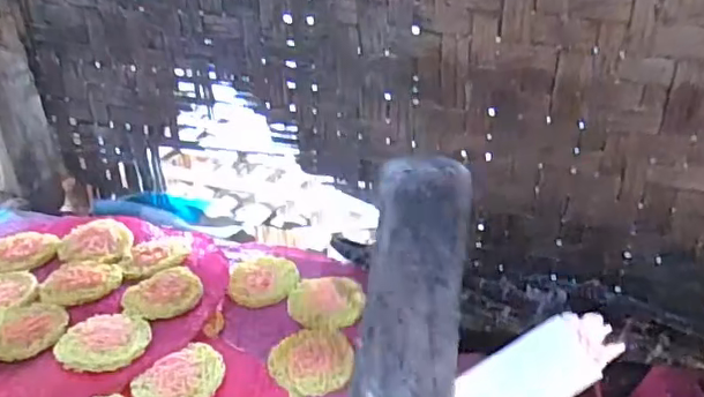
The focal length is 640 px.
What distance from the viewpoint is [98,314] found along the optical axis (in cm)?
63.9

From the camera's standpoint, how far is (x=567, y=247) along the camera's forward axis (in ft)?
2.745

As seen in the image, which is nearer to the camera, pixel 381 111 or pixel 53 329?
pixel 53 329

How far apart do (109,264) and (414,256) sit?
65.0 cm

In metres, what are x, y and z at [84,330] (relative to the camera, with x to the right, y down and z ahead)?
(-0.252, 0.124, 0.606)

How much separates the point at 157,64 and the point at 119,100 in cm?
11.0

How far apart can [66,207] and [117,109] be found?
239 mm

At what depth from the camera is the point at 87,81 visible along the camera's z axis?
1035 mm

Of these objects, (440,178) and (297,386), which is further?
(297,386)

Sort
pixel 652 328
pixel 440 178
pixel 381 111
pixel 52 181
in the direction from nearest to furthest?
pixel 440 178, pixel 652 328, pixel 381 111, pixel 52 181

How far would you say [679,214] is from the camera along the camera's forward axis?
76.1cm

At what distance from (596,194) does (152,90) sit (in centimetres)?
66.7

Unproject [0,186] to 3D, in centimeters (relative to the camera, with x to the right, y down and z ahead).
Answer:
(-59.2, -2.0, 108.4)

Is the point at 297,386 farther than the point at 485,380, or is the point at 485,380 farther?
the point at 297,386

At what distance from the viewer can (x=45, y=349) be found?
601 millimetres

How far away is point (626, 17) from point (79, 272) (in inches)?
25.21

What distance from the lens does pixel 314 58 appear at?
0.863 m

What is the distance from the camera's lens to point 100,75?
1021 millimetres

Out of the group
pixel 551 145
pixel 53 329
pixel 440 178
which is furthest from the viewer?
pixel 551 145

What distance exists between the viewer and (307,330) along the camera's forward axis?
62.4cm

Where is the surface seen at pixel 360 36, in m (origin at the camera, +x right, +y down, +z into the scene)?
(0.011, -0.204, 0.812)

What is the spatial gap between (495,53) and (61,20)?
2.181 ft

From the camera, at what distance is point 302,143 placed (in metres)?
0.939
